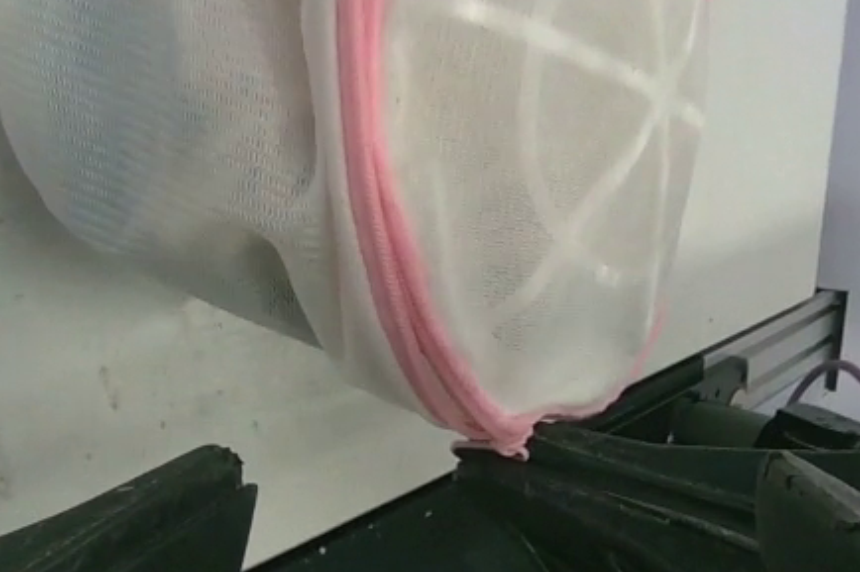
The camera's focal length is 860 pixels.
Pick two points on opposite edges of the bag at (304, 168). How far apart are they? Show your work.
Physical size ~ 15.9 cm
Endpoints: (24, 168), (692, 168)
Size in the image = 692 - 24 = 668 px
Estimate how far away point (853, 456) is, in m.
0.199
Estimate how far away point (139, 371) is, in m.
0.251
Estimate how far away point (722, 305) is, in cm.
57.2
